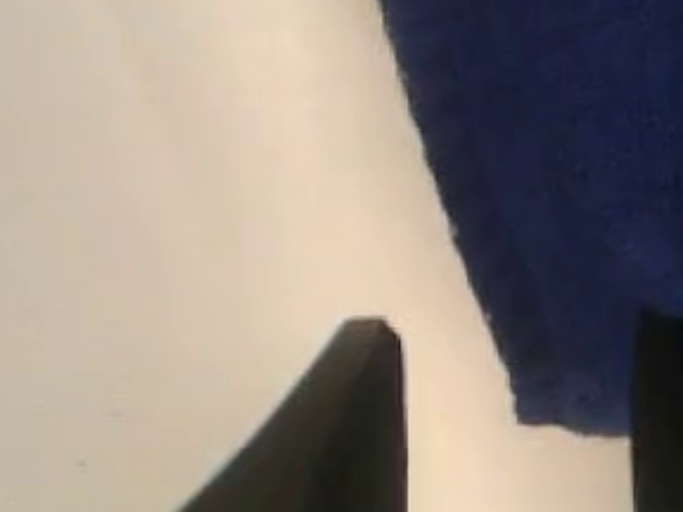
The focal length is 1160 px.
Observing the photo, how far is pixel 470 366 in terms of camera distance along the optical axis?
15.8 cm

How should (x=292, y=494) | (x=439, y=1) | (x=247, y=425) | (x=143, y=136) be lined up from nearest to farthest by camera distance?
1. (x=292, y=494)
2. (x=439, y=1)
3. (x=143, y=136)
4. (x=247, y=425)

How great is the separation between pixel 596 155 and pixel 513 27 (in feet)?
0.060

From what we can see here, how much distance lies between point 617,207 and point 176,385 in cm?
6.8

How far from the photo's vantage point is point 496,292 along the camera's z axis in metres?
0.143

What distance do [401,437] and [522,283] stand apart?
0.033m

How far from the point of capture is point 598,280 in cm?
13.8

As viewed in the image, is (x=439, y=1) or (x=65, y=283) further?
(x=65, y=283)

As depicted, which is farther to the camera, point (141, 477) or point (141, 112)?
point (141, 477)

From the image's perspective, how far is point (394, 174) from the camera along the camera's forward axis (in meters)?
0.143

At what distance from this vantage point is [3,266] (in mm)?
160

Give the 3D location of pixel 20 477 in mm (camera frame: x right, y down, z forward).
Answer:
(-45, 31, 182)

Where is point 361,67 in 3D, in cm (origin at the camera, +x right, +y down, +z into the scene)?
(0.2, -2.2, 13.5)

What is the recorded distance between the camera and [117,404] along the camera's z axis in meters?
0.171

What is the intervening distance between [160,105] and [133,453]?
57 millimetres

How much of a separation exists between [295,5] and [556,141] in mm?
33

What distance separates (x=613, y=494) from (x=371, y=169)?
2.43 inches

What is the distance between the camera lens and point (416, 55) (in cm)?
12.8

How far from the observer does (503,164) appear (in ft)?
0.435

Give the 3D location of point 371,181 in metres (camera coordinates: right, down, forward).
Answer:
(0.004, -0.009, 0.144)

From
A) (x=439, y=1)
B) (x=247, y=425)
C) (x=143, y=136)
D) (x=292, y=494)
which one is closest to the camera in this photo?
(x=292, y=494)

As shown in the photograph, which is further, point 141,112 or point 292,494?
point 141,112

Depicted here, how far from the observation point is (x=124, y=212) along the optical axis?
0.152 meters
